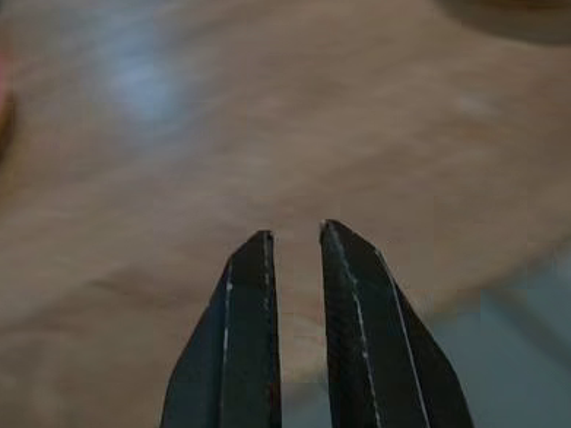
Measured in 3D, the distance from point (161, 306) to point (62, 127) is 14 cm.
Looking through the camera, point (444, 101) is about 28 cm away.
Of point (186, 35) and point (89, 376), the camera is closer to point (89, 376).
